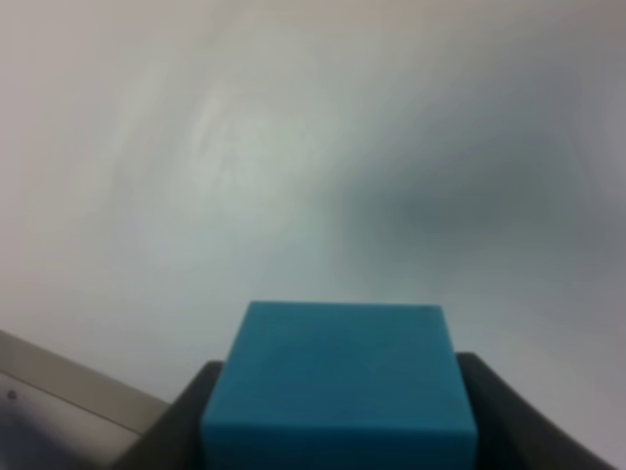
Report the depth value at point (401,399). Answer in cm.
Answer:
9.3 cm, roughly.
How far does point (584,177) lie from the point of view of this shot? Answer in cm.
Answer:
The camera is 26.8 cm from point (584,177).
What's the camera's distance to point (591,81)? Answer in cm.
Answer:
Roughly 26.0 cm from the viewpoint.
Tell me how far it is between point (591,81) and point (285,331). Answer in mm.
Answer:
Somewhere around 212 mm.
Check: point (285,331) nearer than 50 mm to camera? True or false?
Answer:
False.
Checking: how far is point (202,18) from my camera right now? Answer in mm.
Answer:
About 271 mm from the camera.
